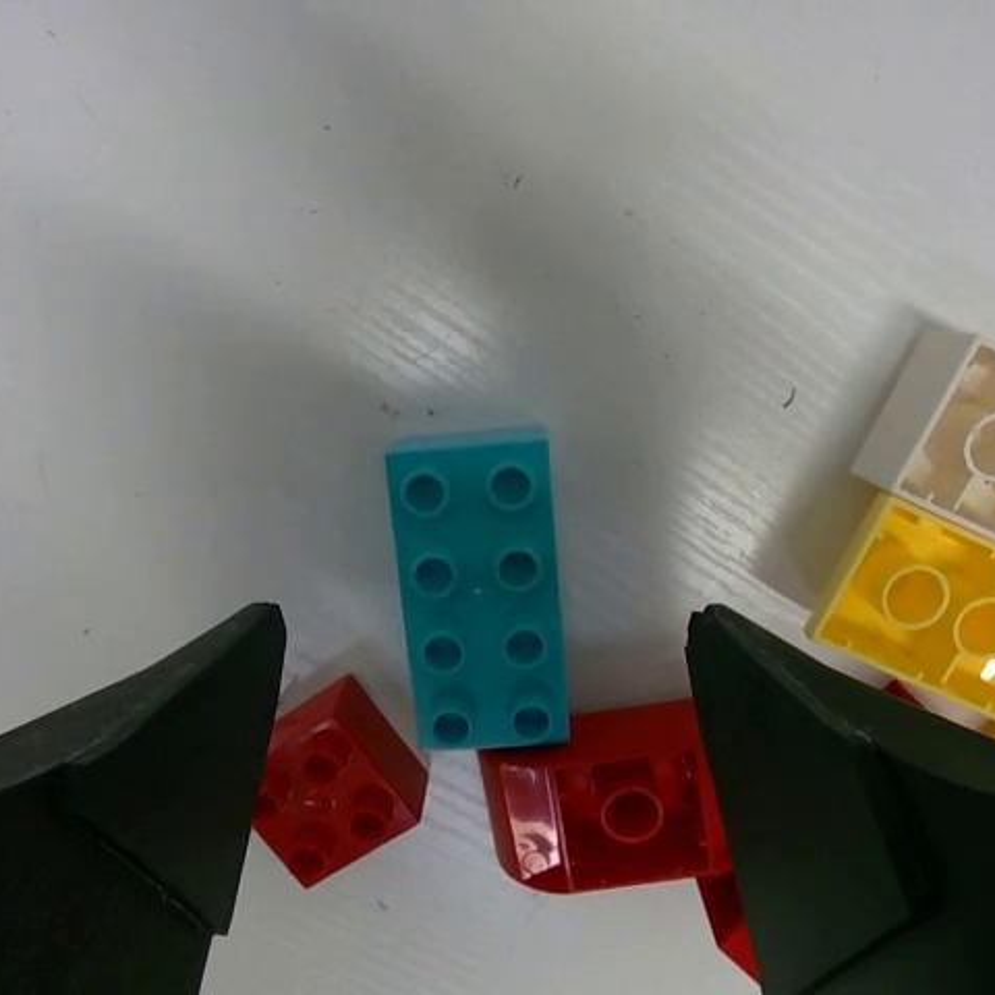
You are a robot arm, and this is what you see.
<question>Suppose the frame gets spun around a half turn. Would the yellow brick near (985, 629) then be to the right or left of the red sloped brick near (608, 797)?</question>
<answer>Left</answer>
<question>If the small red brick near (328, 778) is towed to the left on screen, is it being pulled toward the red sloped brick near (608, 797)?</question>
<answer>No</answer>
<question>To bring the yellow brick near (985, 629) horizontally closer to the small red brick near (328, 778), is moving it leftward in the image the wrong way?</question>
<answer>No</answer>
